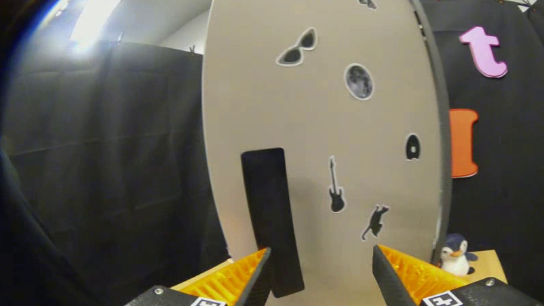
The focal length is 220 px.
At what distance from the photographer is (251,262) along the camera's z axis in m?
0.13

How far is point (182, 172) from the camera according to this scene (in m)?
1.07

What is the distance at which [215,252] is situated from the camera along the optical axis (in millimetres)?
1096

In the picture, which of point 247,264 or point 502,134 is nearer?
point 247,264

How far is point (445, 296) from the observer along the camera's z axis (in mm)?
50

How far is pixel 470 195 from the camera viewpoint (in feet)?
1.75

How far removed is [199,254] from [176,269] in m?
0.17

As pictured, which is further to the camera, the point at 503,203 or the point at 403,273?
the point at 503,203

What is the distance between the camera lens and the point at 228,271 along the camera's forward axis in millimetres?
113

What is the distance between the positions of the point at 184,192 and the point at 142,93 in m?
0.62

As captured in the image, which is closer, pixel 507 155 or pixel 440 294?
pixel 440 294

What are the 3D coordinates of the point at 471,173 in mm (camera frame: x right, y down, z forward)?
(669, 78, 531)

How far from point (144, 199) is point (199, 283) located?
1008 millimetres

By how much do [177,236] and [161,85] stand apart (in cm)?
88.2

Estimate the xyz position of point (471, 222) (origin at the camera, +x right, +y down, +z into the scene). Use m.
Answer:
(0.706, 0.299, 0.523)

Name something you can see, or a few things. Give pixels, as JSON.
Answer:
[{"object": "shoe cabinet door", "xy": [323, 176]}, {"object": "long black handle", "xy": [273, 221]}, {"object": "toy penguin", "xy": [456, 254]}]

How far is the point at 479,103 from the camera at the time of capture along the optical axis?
1.651 feet

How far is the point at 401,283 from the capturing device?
0.08 m
